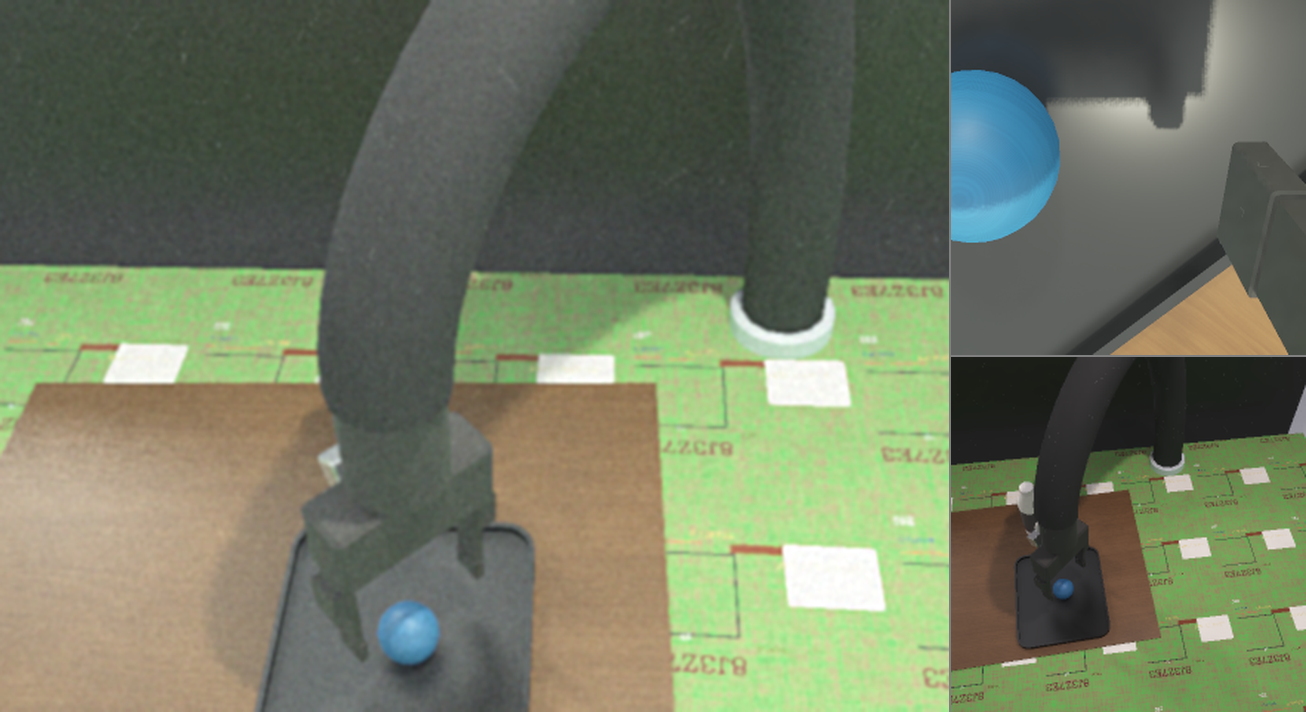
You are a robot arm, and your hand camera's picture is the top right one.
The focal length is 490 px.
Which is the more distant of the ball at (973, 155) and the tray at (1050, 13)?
The tray, I'd say.
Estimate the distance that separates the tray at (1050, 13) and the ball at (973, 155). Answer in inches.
Roughly 1.9 in.
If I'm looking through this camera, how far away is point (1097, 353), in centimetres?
I'd say 17.3 cm.
